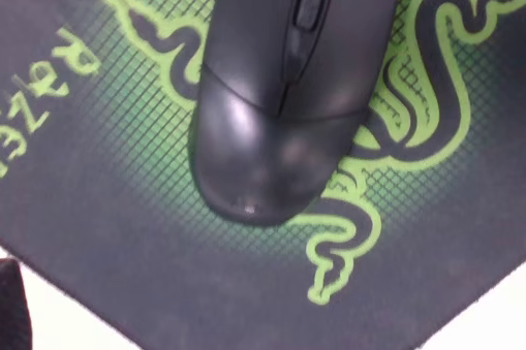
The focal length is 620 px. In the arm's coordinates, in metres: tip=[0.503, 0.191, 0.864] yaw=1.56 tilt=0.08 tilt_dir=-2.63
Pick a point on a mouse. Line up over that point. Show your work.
Mouse: at (306, 1)
Where the gripper would land: (285, 150)
Gap right in the image ~ 0.007 m
Gap up in the image ~ 0.046 m
Image right, in the arm's axes = (cos(yaw), sin(yaw)) = (cos(1.56), sin(1.56)) = (0.011, 1.000)
Image up, in the arm's axes = (-sin(yaw), cos(yaw)) = (-1.000, 0.011)
Move = gap right * image right + gap up * image up = 0.007 * (0.011, 1.000) + 0.046 * (-1.000, 0.011) = (-0.046, 0.008) m
Target = tip + move = (0.503, 0.191) + (-0.046, 0.008) = (0.457, 0.199) m
Length of the move = sqrt((-0.046)**2 + 0.008**2) = 0.047 m
Lined up before the move (within 0.02 m)? 0.047 >= 0.02, so no
